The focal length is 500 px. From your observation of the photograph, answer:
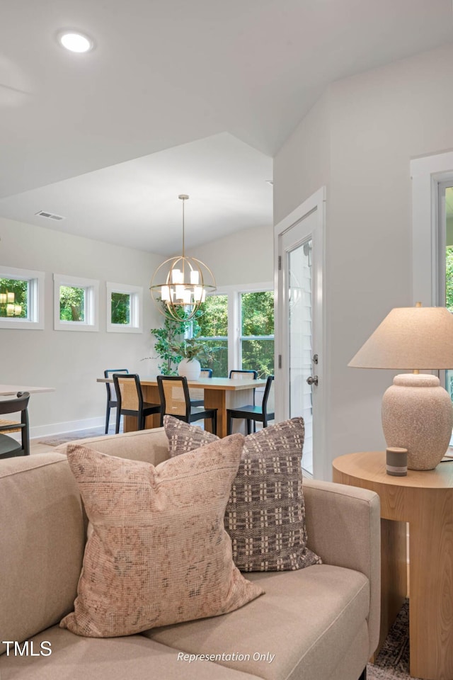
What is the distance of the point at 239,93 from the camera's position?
3.03 metres

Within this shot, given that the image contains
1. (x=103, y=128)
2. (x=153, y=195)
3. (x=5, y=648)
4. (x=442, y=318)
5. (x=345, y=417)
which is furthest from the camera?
(x=153, y=195)

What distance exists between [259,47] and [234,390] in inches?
134

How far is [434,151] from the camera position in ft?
8.42

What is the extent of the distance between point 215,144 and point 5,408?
119 inches

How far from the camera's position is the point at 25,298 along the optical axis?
6.30m

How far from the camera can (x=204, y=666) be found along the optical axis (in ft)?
3.48

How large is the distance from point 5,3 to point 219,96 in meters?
1.25

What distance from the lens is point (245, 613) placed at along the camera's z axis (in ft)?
4.12

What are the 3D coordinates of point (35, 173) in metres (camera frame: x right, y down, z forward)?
(-1.60, -1.38, 4.20)

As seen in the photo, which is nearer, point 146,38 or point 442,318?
point 442,318

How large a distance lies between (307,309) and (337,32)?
1.60m

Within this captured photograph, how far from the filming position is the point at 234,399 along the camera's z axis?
5.36 m

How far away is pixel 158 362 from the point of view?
835 cm

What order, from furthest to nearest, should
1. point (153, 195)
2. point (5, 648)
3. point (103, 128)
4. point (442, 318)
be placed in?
point (153, 195), point (103, 128), point (442, 318), point (5, 648)

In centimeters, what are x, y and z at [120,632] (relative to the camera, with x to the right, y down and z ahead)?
(-24, 67, 116)

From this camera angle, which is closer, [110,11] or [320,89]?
[110,11]

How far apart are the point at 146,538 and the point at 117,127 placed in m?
3.01

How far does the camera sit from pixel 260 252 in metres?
7.62

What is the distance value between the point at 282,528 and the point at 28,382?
17.7 feet

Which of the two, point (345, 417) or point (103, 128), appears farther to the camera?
point (103, 128)

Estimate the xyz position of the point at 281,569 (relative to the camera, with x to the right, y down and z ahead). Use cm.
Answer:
(16, 69, 150)

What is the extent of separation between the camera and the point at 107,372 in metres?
6.74
